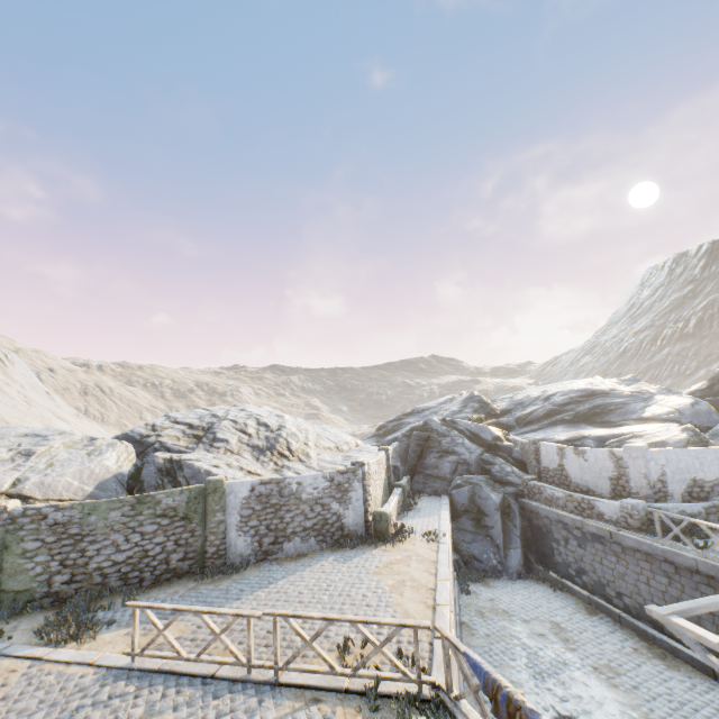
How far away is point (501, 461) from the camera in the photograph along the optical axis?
22391 mm

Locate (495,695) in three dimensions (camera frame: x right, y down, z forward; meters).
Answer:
(1.97, 4.87, 5.20)

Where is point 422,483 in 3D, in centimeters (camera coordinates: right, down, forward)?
(418, 817, 2366)

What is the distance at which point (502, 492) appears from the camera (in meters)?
20.4

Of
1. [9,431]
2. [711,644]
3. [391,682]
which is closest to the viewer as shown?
[391,682]

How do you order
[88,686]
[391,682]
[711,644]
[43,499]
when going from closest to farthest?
[391,682], [88,686], [711,644], [43,499]

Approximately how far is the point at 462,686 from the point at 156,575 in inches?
409

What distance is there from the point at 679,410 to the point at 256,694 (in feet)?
100

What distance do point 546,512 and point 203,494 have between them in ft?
52.7

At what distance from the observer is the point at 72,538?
11664 mm

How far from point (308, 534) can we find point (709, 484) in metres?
16.3

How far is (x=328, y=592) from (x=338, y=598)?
0.51 m

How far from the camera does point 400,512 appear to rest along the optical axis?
18562 mm

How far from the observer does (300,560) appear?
1346cm

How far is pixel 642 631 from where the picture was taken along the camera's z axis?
12828 millimetres

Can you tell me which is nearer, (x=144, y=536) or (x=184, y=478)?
(x=144, y=536)

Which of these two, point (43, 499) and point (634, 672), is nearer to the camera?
point (634, 672)

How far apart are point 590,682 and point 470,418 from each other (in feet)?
62.9

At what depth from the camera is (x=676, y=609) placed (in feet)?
29.9

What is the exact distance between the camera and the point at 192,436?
21578mm

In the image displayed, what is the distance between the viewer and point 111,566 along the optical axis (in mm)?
11898

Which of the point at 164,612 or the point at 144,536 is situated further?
the point at 144,536

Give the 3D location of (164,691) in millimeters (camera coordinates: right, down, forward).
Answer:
(-3897, 6637, 7188)
